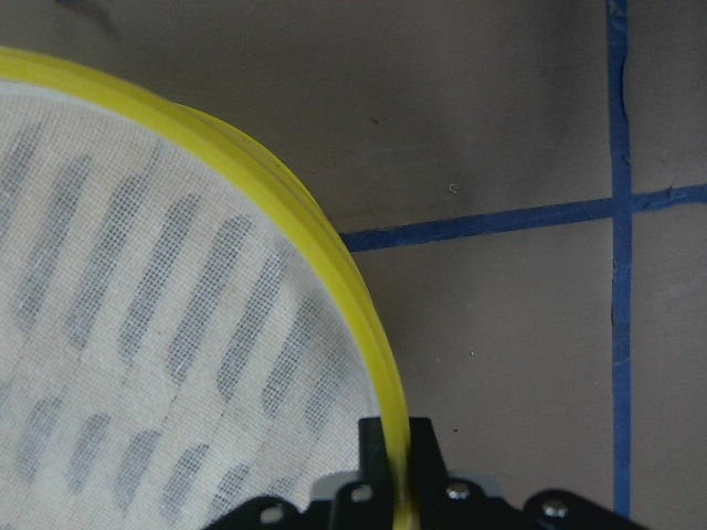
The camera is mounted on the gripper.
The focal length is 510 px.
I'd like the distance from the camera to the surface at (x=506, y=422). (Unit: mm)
277

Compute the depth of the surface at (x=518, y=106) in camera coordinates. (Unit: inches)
9.5

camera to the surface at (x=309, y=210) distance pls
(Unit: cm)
13.1

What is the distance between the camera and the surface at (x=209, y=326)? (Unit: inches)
6.4

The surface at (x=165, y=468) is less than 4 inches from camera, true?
No.

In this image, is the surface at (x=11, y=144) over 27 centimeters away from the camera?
No.

